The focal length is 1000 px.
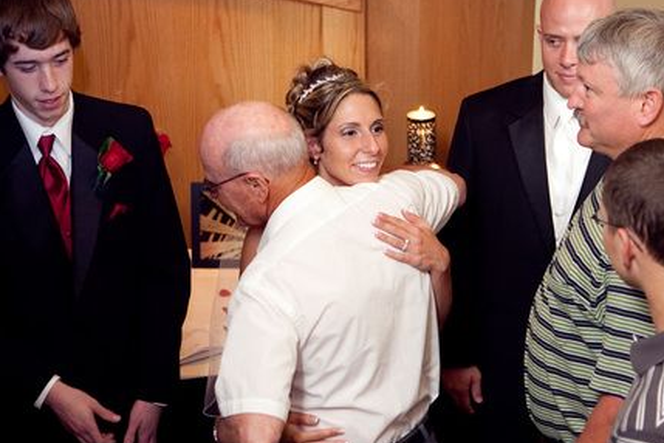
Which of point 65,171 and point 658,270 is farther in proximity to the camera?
point 65,171

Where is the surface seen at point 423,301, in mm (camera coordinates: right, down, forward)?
(183, 161, 2034)

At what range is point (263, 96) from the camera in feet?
10.9

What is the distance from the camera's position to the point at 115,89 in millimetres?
3245

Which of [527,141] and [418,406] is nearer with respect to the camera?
[418,406]

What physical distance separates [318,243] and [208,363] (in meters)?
1.05

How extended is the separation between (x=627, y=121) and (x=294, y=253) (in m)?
0.68

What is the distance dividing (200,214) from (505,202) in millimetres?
1210

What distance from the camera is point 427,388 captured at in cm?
214

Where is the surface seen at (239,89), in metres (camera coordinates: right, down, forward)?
(-0.31, -0.44, 3.31)

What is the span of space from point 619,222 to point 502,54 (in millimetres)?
2170

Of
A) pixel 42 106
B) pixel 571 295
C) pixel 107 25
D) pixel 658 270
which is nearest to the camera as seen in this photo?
pixel 658 270

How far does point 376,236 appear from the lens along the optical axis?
194cm

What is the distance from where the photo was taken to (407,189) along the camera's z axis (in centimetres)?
215

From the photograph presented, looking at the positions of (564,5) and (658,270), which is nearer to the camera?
(658,270)

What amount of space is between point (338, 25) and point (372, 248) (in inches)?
60.0

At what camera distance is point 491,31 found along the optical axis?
3.63 meters

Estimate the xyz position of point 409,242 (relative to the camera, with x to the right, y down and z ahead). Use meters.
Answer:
(0.15, 0.04, 1.97)

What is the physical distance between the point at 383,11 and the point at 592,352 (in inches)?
75.3

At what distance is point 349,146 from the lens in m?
2.19

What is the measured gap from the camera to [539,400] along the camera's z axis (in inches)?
80.9

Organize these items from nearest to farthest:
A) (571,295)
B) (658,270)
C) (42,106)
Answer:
(658,270) → (571,295) → (42,106)

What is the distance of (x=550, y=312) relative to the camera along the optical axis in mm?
1980
